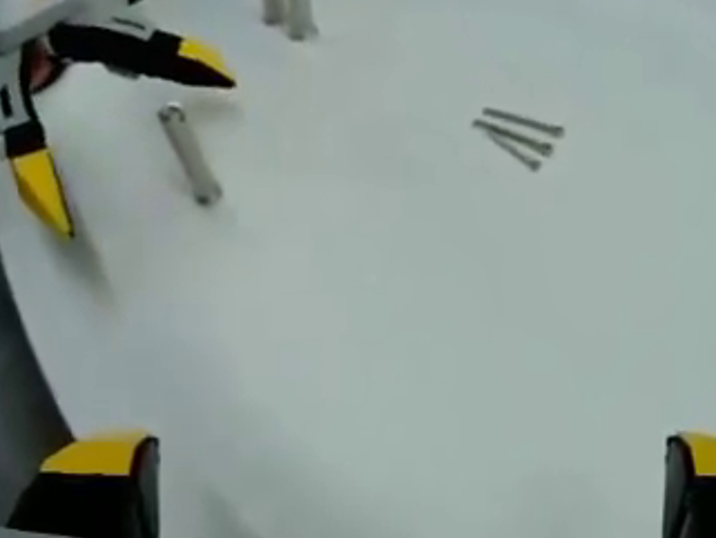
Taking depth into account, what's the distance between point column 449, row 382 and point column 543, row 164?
about 14.1 cm
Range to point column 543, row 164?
about 25.1 cm
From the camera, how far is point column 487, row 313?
about 20.3 cm
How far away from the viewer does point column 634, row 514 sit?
about 14.2 cm
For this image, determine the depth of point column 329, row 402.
about 19.0 cm
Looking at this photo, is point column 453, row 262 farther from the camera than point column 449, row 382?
yep
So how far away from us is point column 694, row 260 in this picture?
about 20.0 cm
